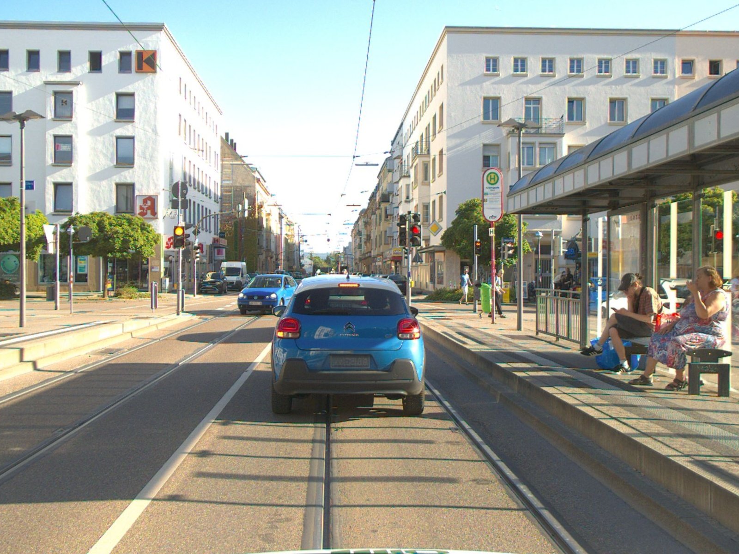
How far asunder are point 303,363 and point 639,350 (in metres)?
4.71

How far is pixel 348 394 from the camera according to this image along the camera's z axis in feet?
25.6

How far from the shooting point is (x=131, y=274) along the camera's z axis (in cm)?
6037

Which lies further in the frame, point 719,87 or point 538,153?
point 538,153

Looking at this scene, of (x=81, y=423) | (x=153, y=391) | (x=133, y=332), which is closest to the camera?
(x=81, y=423)

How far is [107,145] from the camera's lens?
5156 cm

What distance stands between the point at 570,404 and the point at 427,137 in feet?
188

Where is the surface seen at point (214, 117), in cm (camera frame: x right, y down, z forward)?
(-1570, -1531, 7491)

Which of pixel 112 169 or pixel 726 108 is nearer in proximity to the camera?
pixel 726 108

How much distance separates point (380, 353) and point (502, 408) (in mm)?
1819

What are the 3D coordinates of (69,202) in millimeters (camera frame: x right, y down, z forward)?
(-21189, -4990, 52134)

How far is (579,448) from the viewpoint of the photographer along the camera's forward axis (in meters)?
6.29

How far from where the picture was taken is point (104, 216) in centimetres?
4324

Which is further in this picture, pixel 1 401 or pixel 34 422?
pixel 1 401

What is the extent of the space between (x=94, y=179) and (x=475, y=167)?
26.7 metres

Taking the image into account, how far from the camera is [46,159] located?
51203 millimetres

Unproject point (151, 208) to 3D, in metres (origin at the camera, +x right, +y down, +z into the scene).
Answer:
(-15.15, -4.54, 51.51)

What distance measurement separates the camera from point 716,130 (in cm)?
597

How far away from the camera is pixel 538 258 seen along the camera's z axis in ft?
176

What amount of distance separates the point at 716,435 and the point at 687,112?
2670 millimetres

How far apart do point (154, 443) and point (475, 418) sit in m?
3.46

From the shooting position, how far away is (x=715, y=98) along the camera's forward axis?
6.06 m

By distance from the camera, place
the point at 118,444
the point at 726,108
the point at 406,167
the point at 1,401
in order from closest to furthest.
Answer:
the point at 726,108 → the point at 118,444 → the point at 1,401 → the point at 406,167
